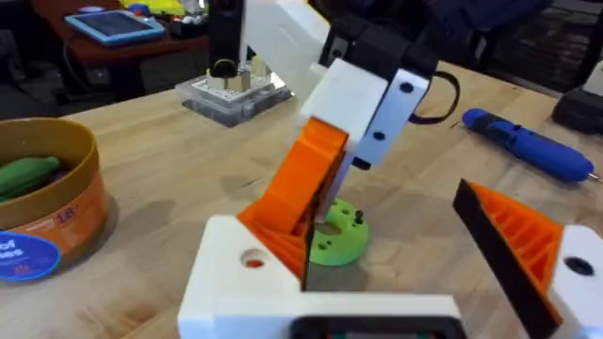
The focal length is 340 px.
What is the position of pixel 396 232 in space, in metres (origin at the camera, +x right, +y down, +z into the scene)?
(0.110, 0.067, 0.386)

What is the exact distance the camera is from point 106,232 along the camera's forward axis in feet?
1.151

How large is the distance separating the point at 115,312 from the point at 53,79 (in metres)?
2.382

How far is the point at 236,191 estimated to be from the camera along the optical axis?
0.417 meters

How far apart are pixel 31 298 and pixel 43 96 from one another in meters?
2.088

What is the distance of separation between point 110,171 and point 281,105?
294mm

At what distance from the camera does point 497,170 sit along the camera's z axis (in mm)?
499

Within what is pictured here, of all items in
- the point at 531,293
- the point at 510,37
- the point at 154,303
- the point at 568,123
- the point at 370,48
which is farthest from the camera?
the point at 510,37

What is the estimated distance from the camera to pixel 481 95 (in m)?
0.720

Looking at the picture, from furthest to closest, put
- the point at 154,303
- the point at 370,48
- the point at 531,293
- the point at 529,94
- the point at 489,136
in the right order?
the point at 529,94 → the point at 489,136 → the point at 154,303 → the point at 370,48 → the point at 531,293

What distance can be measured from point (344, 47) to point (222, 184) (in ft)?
0.896

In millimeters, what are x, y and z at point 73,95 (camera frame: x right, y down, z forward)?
(-1239, -425, 1883)

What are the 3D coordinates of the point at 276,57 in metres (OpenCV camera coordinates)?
(-0.016, -0.085, 0.254)

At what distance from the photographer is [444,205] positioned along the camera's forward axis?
0.429 meters

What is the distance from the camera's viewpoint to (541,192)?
466 millimetres

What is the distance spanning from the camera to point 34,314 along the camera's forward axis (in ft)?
0.912

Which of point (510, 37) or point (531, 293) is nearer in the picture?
point (531, 293)

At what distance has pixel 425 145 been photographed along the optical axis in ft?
1.773

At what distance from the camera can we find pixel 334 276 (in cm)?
33.3

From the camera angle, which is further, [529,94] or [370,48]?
[529,94]

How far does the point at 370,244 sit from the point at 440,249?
0.076 meters

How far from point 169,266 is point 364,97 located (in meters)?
0.256
